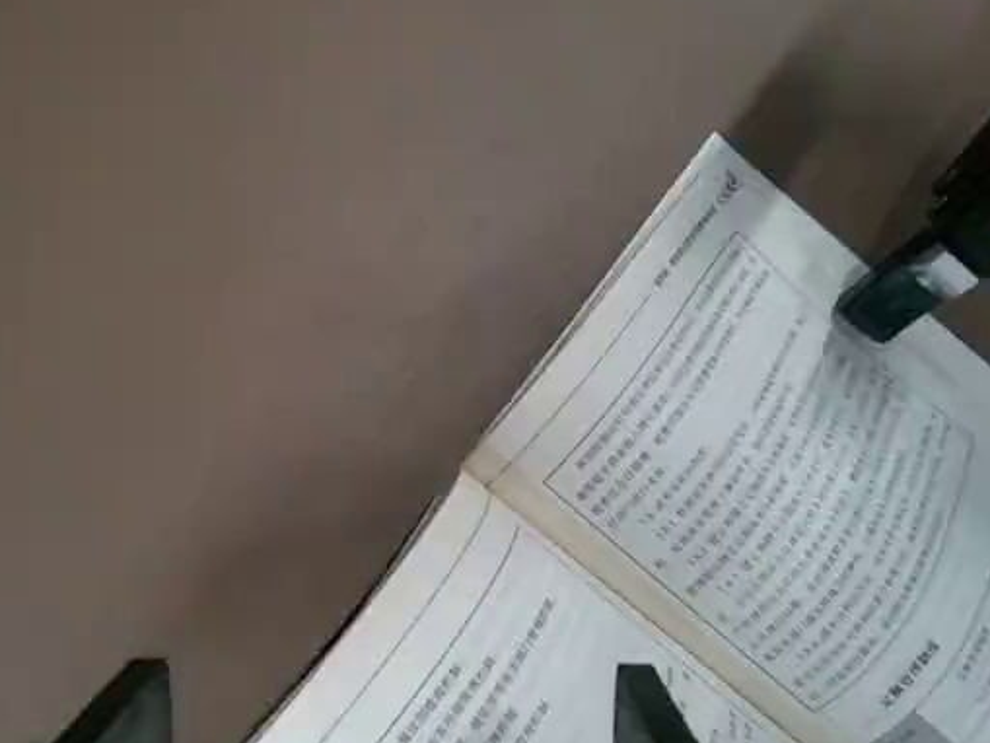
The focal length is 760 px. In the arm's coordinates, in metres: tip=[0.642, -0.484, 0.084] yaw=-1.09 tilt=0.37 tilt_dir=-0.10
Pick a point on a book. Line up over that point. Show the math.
Book: pixel (759, 504)
Where the gripper would land: (372, 650)
Gap right in the image ≈ 0.126 m
Gap up in the image ≈ 0.042 m
Image right, in the arm's axes = (cos(yaw), sin(yaw)) = (cos(-1.09), sin(-1.09)) = (0.462, -0.887)
Image up, in the arm's axes = (-sin(yaw), cos(yaw)) = (0.887, 0.462)
Move = gap right × image right + gap up × image up = 0.126 × (0.462, -0.887) + 0.042 × (0.887, 0.462) = (0.095, -0.092) m
Target = tip + move = (0.642, -0.484) + (0.095, -0.092) = (0.737, -0.576) m
Distance to move = √(0.095² + (-0.092)²) = 0.132 m
Lined up before moving (within 0.02 m)? 0.132 ≥ 0.02, so no
